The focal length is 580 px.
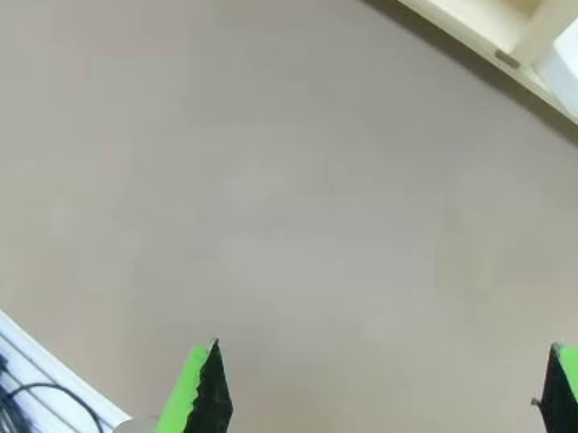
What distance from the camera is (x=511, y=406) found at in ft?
1.455

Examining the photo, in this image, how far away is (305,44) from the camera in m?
0.486

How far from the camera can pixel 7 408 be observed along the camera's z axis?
1.887 ft

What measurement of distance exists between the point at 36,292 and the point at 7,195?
0.286ft

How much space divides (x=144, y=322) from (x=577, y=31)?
409mm

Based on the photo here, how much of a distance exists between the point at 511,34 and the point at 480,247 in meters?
0.175

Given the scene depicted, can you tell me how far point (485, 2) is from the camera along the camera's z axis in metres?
0.416

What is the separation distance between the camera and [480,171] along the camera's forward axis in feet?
1.546

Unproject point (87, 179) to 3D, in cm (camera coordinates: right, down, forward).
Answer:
(-16.9, -3.0, 47.0)

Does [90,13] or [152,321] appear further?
[90,13]

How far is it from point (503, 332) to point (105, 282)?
328 millimetres

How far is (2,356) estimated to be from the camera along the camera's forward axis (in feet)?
1.926

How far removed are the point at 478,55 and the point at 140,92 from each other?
0.976 ft

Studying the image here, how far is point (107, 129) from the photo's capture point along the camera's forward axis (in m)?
0.476

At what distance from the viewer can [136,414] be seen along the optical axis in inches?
17.49

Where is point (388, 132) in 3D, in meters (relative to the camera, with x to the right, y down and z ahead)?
(0.082, -0.069, 0.475)

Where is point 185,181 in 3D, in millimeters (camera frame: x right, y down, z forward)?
(-84, -28, 470)

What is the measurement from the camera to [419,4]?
42.9 centimetres

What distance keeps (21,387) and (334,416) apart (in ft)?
1.181
